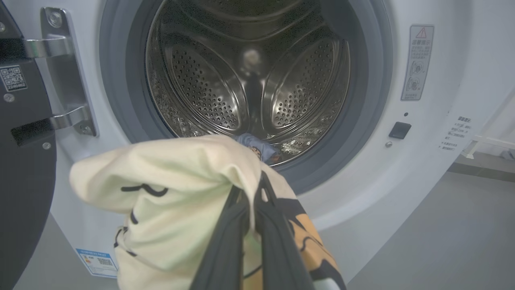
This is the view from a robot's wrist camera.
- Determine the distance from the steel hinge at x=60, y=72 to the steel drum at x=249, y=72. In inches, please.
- 14.2 in
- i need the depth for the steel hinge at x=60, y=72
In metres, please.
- 0.199 m
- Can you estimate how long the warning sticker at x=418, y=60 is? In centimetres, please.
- 8.3 cm
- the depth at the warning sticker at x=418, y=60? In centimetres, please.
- 20.8 cm
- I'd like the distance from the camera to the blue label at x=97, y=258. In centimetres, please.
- 37.2 cm
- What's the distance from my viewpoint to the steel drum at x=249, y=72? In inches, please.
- 19.2 in
